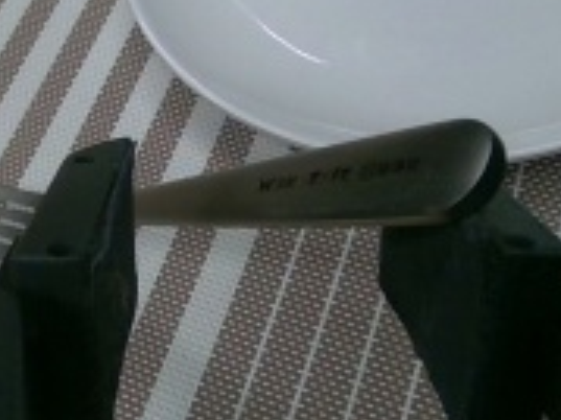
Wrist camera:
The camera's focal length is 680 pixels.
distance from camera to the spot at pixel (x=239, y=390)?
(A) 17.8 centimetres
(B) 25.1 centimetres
(A) 17.8 centimetres
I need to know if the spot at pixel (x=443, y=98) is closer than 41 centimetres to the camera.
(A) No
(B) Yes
(B) Yes
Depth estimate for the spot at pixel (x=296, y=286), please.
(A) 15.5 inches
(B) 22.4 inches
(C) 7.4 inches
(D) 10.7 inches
(C) 7.4 inches
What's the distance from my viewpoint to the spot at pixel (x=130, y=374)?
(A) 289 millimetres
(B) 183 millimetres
(B) 183 millimetres
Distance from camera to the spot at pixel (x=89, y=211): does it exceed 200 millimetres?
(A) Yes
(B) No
(B) No
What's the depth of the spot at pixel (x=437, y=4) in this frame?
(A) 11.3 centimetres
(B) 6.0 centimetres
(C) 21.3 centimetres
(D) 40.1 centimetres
(C) 21.3 centimetres
